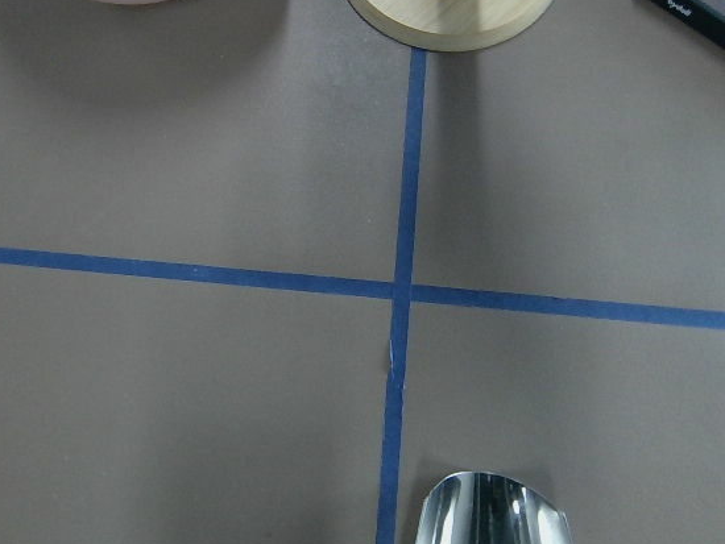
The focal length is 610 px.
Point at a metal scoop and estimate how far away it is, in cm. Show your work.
Position in the image: (477, 510)
Edge pixels: (422, 511), (559, 511)
Size in pixels = 559 - 422 = 137 px
Physical size: about 7.1 cm
Depth = focal length * physical size / size in pixels = 610 * 7.1 / 137 = 31.6 cm
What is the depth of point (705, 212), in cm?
35.7
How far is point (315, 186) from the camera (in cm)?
37.5
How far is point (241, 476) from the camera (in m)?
0.337
